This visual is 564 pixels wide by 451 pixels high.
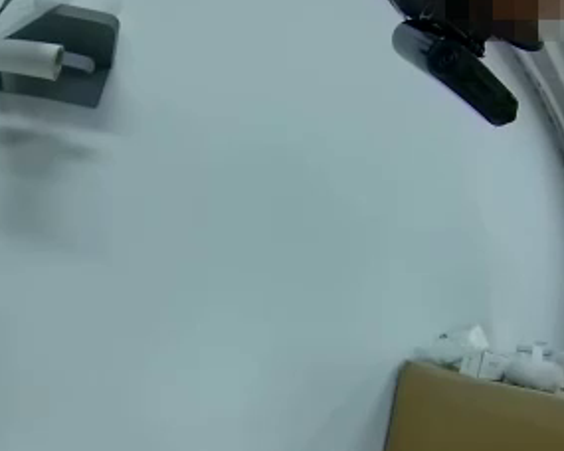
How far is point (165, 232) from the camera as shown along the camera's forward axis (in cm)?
46.2

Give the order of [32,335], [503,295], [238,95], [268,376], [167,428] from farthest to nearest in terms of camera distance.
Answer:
[503,295], [238,95], [268,376], [167,428], [32,335]

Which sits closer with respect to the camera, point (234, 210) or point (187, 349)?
point (187, 349)

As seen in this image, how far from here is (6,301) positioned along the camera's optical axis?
0.325m

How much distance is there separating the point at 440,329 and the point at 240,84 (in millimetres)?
804

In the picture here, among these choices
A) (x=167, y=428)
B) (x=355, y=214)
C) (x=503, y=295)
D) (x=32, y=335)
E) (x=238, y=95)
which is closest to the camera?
(x=32, y=335)

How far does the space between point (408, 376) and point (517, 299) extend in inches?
34.64

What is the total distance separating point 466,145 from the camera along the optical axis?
100.0 centimetres

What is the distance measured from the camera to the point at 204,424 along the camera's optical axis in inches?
16.57

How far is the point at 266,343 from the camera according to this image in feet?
1.667

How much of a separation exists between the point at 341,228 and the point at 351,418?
17.09 inches

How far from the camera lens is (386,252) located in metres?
0.702

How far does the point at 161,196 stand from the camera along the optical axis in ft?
1.543

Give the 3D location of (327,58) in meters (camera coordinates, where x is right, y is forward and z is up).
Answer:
(0.106, 0.716, 0.403)

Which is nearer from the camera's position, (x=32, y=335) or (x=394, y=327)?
(x=32, y=335)

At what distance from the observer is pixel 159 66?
510 mm

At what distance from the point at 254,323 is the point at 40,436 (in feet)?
1.312

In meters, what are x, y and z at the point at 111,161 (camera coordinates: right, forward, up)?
(-0.260, 0.443, 0.111)

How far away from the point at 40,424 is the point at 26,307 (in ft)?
0.586

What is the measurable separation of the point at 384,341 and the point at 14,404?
74.7 centimetres

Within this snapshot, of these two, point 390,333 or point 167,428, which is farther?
point 390,333

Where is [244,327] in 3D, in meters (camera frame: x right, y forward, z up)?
(-0.066, 0.494, -0.174)

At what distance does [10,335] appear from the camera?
31.6 cm
